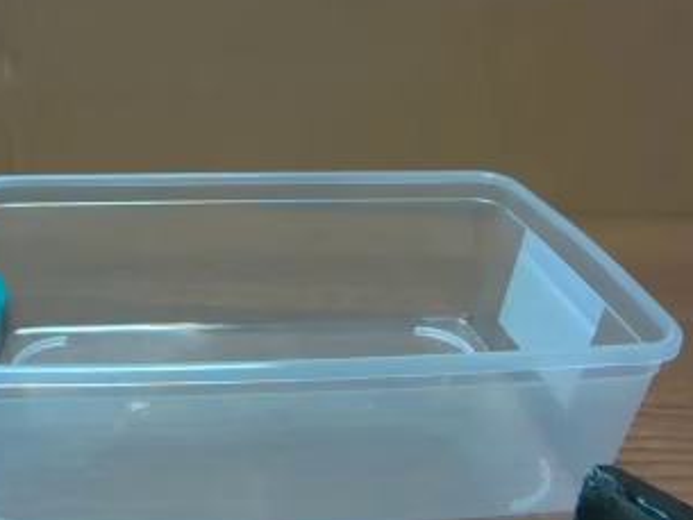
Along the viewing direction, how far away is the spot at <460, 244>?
That's 46.2cm.
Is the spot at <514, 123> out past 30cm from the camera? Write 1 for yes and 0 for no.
1
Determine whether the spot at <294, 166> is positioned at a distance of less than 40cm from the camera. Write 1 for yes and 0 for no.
0
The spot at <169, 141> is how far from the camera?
Maybe 58.8cm.
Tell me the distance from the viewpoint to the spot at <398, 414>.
Looks like 29.9cm.
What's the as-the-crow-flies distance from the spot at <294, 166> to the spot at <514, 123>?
Looks like 18.2cm.
